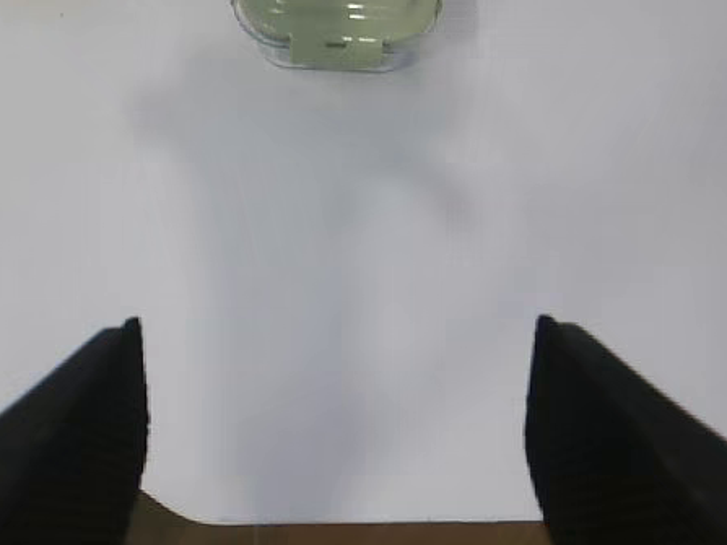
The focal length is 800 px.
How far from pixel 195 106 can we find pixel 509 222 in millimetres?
180

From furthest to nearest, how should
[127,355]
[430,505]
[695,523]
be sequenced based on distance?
[430,505] > [127,355] > [695,523]

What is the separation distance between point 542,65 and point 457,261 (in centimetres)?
12.9

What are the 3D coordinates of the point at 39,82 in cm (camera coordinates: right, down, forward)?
(-17.5, -10.3, 42.4)

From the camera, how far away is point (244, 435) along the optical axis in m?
0.382

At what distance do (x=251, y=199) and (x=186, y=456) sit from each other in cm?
13.1

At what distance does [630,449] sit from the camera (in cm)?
9.0

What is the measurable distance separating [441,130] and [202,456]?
20.9 cm

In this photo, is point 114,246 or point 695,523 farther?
point 114,246

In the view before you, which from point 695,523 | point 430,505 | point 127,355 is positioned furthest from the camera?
point 430,505

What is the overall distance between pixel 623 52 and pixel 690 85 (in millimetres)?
41

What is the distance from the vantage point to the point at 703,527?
7.4 cm

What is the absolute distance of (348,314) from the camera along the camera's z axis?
15.80 inches

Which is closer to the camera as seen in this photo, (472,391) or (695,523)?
(695,523)

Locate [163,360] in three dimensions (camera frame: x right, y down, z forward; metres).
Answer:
(-0.097, 0.042, 0.388)

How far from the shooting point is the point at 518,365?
1.317 ft

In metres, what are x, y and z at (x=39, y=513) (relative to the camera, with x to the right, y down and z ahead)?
(-0.033, 0.024, 0.083)

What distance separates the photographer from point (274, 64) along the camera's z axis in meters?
0.437

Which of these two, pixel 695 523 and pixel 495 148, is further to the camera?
pixel 495 148

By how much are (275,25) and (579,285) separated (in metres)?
0.203

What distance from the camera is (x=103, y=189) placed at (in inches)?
16.14

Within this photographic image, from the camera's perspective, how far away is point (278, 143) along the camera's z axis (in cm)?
42.5

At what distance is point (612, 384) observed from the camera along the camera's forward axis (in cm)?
10.0
